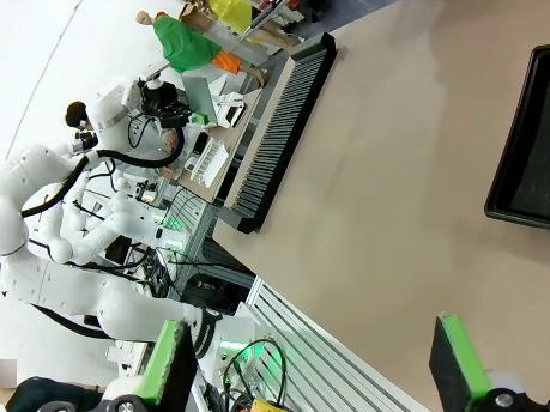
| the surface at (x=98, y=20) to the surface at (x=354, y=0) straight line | 10.1 feet. |
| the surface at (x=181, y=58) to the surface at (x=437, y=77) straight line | 15.7 feet. |
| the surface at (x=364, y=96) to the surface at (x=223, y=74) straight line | 16.5 feet. |
